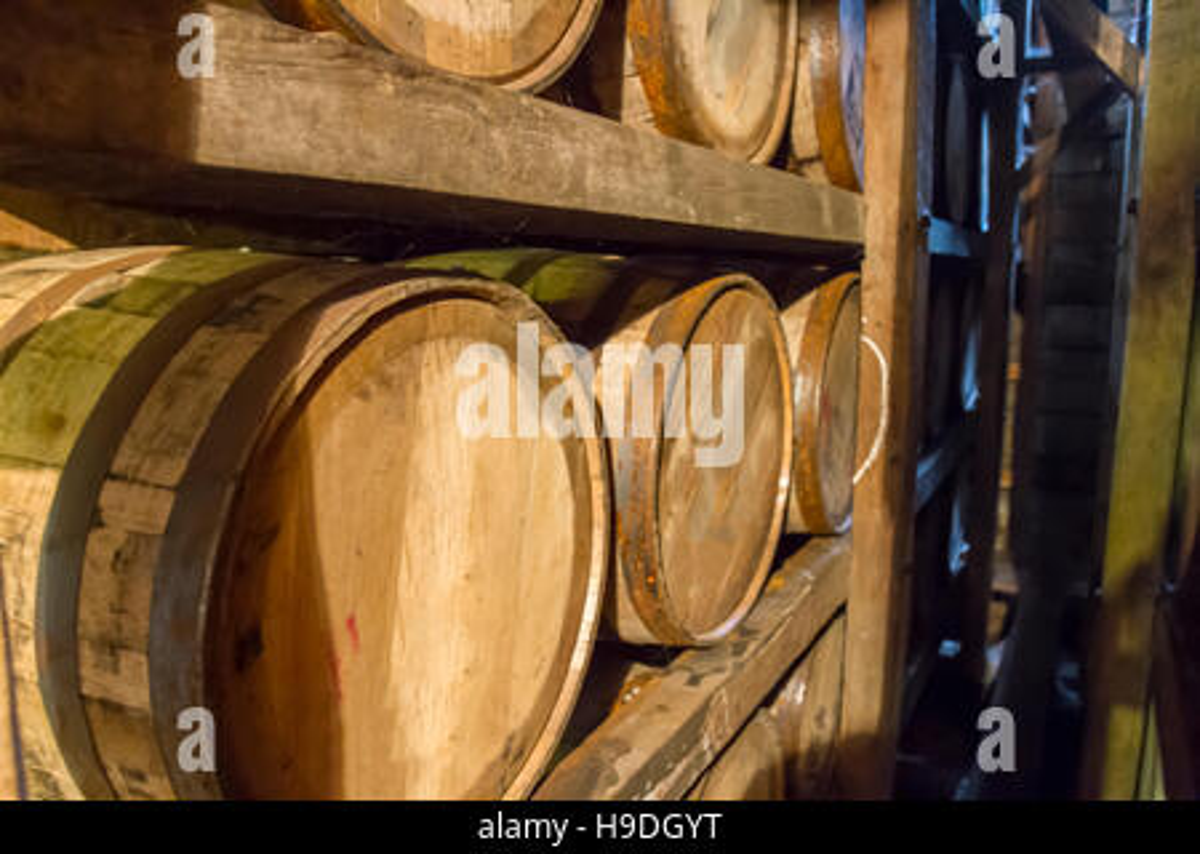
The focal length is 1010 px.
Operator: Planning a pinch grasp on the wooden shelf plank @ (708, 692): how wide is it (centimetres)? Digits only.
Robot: 14
